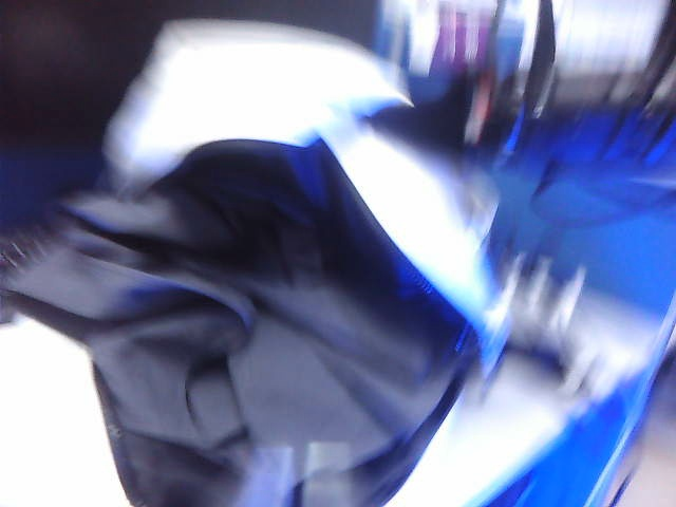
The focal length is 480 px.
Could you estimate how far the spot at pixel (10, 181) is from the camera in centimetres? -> 54.9 cm
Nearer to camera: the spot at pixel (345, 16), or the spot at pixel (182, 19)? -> the spot at pixel (182, 19)
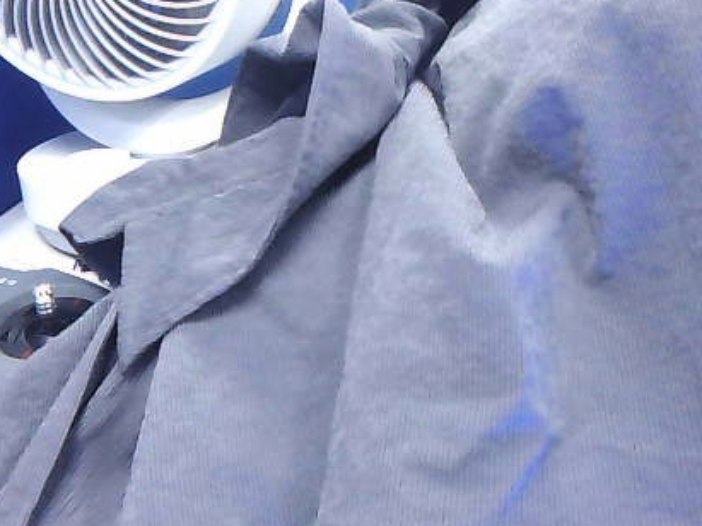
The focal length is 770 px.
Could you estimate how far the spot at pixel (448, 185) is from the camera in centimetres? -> 25.8 cm
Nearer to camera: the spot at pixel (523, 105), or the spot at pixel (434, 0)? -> the spot at pixel (523, 105)
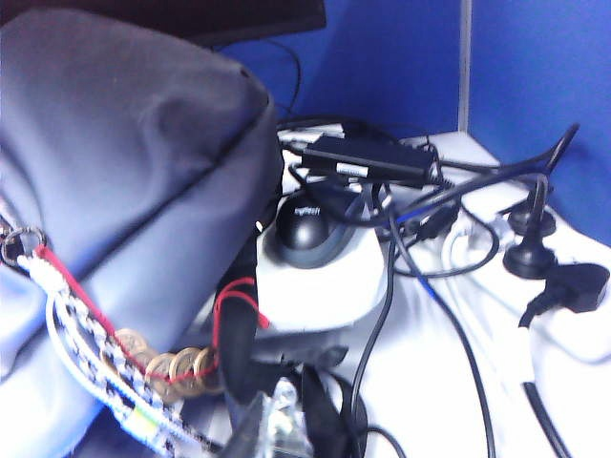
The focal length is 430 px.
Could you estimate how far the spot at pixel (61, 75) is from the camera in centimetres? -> 31.0 cm
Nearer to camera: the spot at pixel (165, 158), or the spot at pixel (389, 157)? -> the spot at pixel (165, 158)
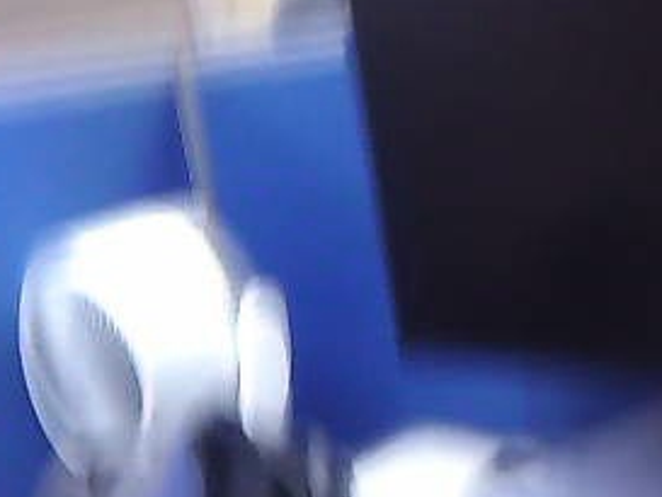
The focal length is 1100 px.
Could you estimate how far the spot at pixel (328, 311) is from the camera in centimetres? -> 111.3 cm
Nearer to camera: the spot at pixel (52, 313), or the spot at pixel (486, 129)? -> the spot at pixel (486, 129)
